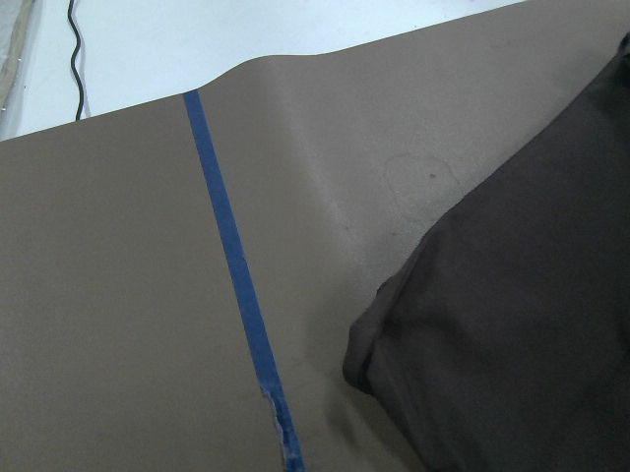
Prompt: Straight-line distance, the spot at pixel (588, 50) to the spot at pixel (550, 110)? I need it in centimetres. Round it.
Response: 6

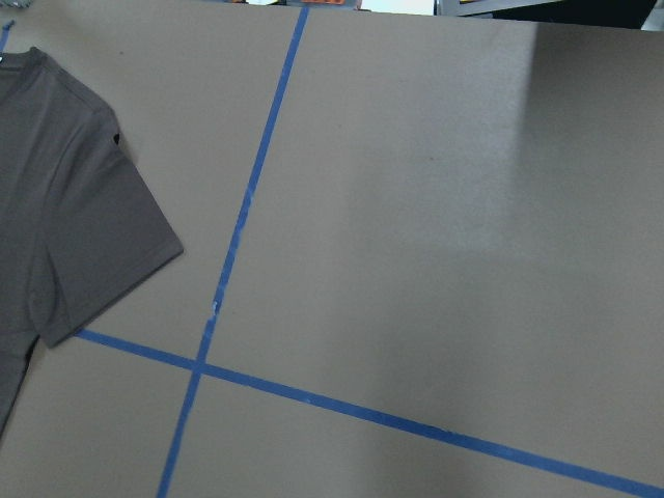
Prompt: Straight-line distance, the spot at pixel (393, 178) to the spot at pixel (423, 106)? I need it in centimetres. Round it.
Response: 8

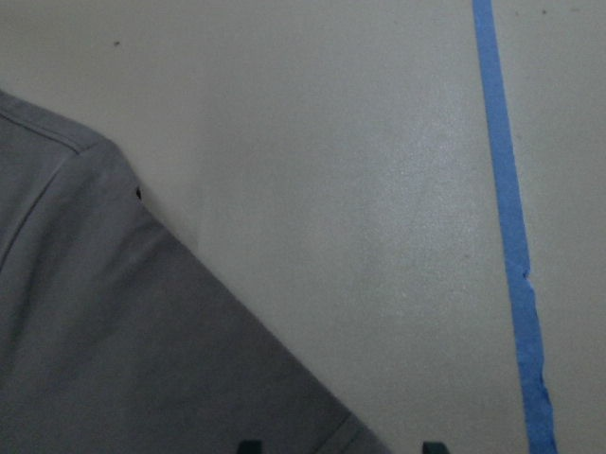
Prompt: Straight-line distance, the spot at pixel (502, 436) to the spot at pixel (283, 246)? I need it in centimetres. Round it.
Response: 11

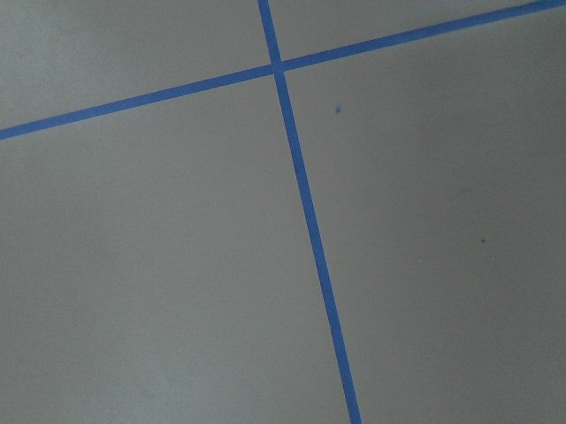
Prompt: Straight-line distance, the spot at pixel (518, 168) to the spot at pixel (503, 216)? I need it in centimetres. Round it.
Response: 5

